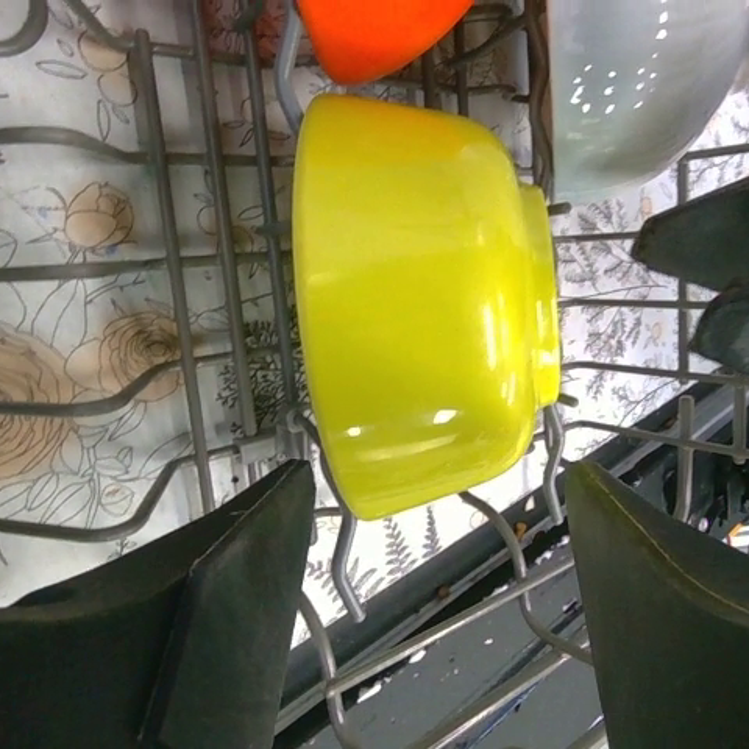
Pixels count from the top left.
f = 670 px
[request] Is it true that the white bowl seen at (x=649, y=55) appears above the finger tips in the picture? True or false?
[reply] true
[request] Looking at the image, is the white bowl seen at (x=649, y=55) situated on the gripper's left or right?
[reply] right
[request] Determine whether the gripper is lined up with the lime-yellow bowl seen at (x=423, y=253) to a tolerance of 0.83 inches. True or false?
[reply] false
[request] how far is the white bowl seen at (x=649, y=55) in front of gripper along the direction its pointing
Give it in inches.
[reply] 3.8 inches
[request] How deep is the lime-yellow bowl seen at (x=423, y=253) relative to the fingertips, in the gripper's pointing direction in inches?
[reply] 1.0 inches
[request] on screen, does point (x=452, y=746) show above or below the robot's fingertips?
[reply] below
